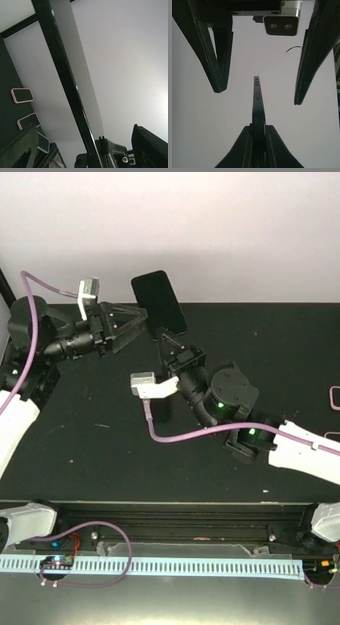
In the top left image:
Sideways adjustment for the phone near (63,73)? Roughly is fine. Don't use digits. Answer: one centimetre to the left
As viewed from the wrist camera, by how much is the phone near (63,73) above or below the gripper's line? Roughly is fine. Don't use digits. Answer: five centimetres up
